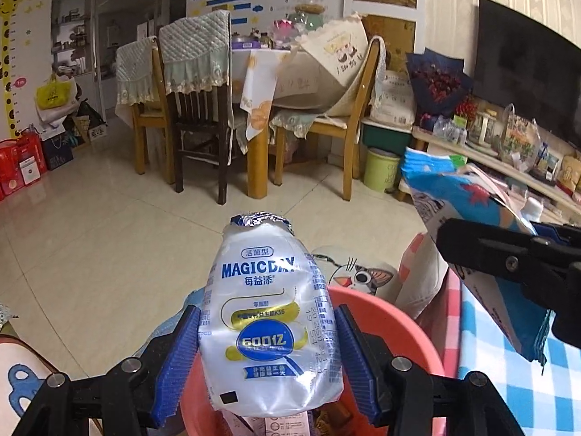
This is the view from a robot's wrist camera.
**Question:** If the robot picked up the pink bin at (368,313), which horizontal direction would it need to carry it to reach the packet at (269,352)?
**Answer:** Left.

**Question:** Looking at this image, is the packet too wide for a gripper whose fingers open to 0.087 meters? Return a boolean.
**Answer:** False

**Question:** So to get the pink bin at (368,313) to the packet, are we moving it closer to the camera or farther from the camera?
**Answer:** Closer.

